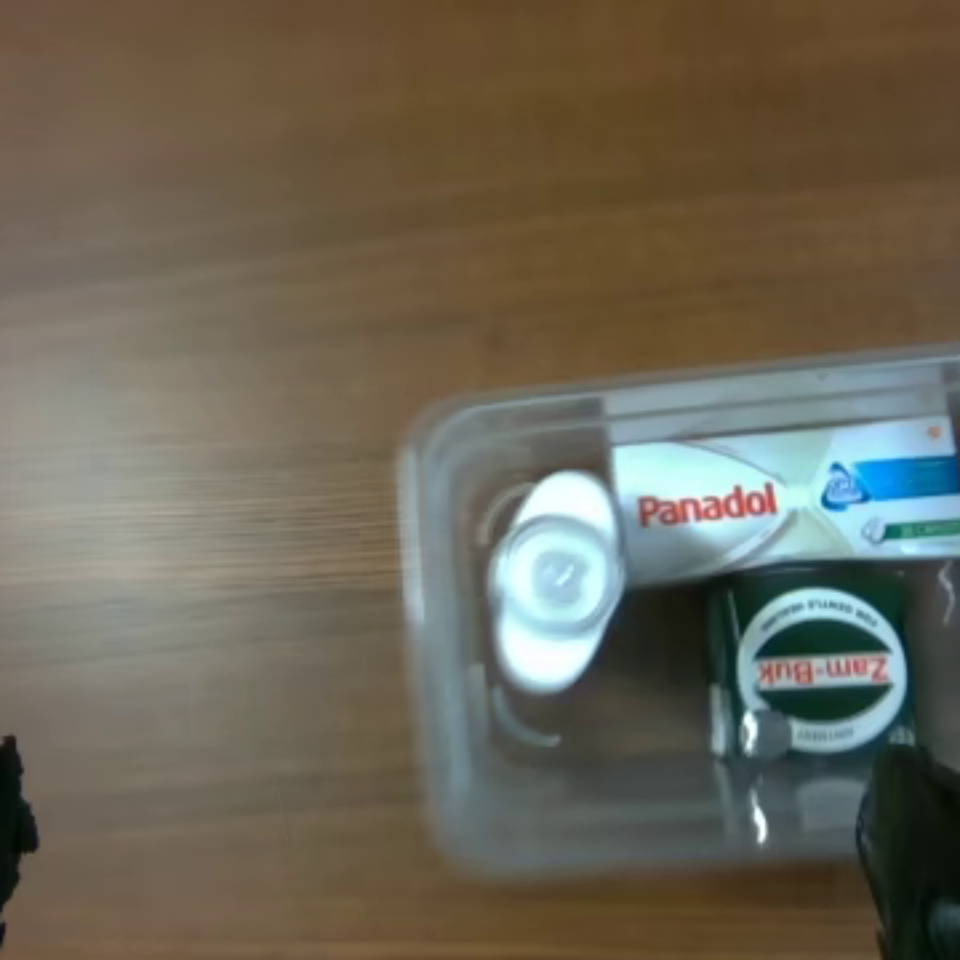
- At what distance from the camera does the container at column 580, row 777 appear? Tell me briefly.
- Looks like 33.2 centimetres.
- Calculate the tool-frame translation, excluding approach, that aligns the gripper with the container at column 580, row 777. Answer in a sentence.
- You'd move 5.1 centimetres right and 17.6 centimetres down.
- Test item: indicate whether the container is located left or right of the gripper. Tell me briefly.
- From what I can see, right.
